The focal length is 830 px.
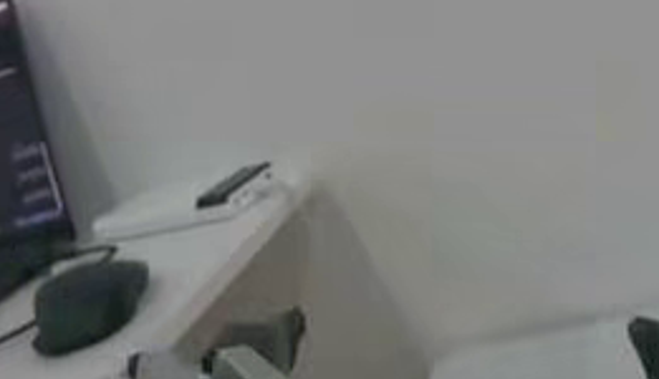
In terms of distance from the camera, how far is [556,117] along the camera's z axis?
0.70 meters

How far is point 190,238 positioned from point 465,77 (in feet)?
0.89

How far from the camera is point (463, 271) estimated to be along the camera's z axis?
780mm

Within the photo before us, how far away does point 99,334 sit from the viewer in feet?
1.84

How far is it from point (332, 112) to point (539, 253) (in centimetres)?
23.0

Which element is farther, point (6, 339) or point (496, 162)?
point (496, 162)

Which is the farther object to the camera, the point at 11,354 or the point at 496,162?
the point at 496,162

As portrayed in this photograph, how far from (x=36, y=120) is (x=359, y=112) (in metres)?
0.33

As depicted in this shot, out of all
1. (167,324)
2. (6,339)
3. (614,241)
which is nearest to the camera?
(167,324)

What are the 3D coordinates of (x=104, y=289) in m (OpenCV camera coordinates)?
(-0.145, 0.064, 0.577)

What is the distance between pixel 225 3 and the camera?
0.78m

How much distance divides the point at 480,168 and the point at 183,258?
0.880 feet

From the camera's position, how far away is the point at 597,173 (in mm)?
709

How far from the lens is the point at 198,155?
835 mm

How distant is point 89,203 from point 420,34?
0.40 metres

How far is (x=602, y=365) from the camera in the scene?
67.8 centimetres

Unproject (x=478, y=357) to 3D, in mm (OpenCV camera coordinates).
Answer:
(139, 154, 769)

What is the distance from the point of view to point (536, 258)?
2.467 ft

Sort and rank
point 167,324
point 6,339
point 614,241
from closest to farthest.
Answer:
1. point 167,324
2. point 6,339
3. point 614,241

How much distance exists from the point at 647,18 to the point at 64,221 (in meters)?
0.58

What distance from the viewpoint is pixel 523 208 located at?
74.1 cm

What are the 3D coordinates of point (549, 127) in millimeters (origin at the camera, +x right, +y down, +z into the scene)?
(193, -54, 710)
